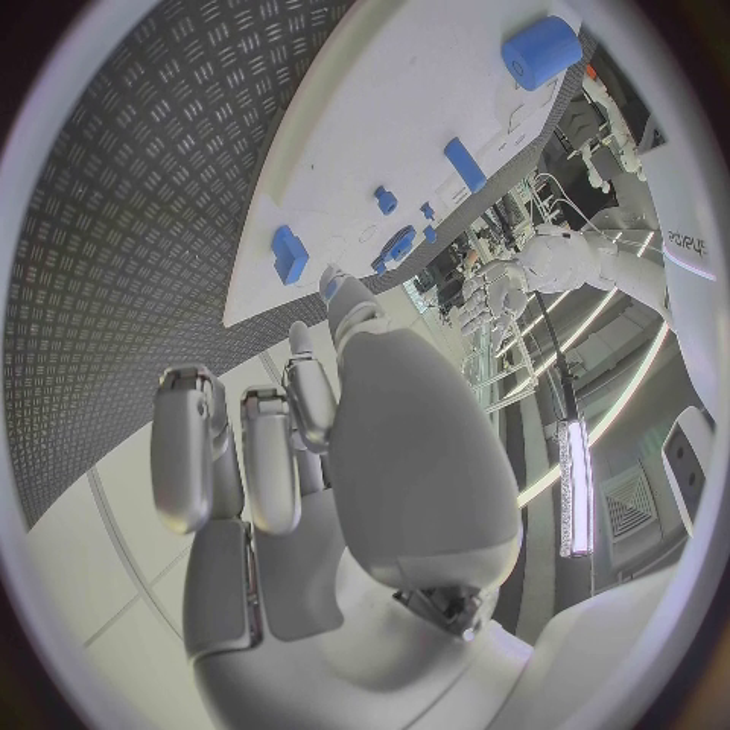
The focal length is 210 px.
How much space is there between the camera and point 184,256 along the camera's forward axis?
0.277 feet

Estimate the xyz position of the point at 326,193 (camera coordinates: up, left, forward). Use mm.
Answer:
(80, 19, 104)

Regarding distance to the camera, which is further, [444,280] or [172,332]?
[444,280]

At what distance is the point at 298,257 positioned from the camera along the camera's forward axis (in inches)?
4.62

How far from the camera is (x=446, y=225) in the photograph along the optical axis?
1.430 feet

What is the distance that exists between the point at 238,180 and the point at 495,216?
1028 millimetres

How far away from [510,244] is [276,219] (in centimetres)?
97.0

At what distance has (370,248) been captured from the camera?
257 millimetres

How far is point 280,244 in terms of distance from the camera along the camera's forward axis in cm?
11.7

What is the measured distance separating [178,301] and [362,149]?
0.445 feet

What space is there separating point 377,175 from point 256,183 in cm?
7.9

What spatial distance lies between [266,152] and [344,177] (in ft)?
0.15

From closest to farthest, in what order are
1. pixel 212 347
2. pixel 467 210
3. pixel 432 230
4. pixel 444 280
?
pixel 212 347, pixel 432 230, pixel 467 210, pixel 444 280

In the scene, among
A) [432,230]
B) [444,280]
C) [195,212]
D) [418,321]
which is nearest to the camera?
[195,212]

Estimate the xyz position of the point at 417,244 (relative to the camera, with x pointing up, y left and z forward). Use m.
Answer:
(0.208, -0.127, 0.402)

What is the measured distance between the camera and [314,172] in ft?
0.28

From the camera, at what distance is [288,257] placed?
117 mm

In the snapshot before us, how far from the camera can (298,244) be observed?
12.0 centimetres

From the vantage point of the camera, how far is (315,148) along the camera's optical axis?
71mm

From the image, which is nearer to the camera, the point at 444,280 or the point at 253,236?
the point at 253,236

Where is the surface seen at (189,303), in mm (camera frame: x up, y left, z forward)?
(35, 118, 113)

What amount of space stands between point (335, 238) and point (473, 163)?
0.13 metres

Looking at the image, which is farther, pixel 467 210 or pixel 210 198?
pixel 467 210
